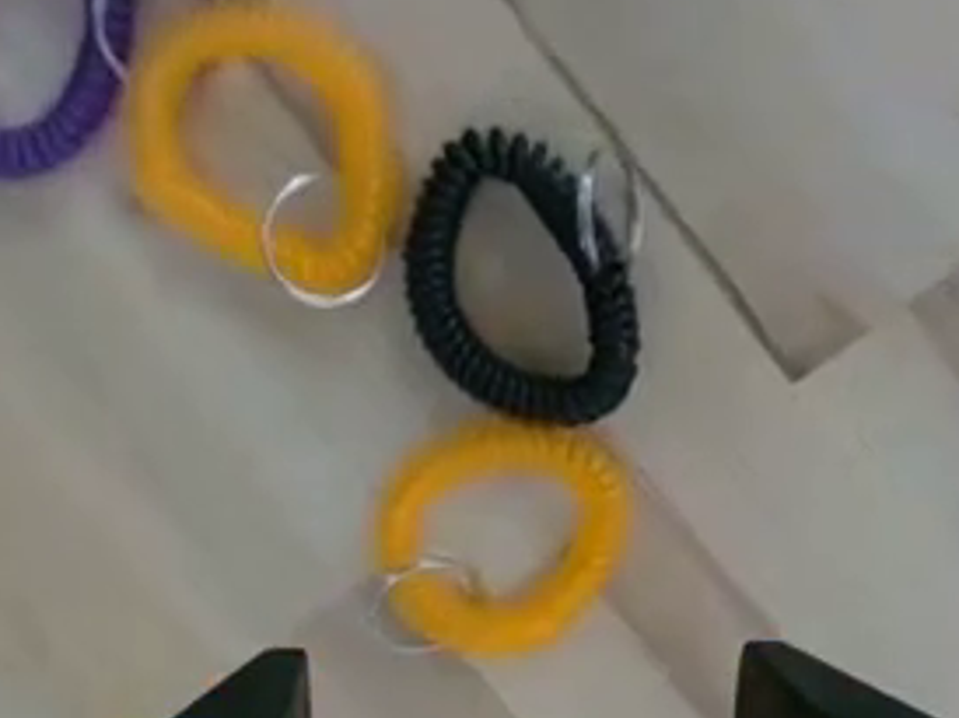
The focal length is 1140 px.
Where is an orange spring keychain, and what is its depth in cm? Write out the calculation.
Location: (463, 621)
Opposite edges: (376, 537), (624, 537)
Size in the image = 624 − 376 = 248 px
Physical size ≈ 5.1 cm
Depth = focal length × physical size ÷ size in the image = 1140 × 5.1 ÷ 248 = 23.4 cm
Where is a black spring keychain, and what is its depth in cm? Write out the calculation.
Location: (488, 155)
Opposite edges: (488, 131), (546, 423)
Size in the image = √((546 − 488)² + (423 − 131)²) = 298 px
Physical size ≈ 5.5 cm
Depth = focal length × physical size ÷ size in the image = 1140 × 5.5 ÷ 298 = 21.0 cm
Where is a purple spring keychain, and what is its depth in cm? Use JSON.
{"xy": [12, 152], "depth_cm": 22.0}
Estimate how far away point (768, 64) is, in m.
0.20
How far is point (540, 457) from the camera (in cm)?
22.8
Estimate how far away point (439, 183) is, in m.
0.21
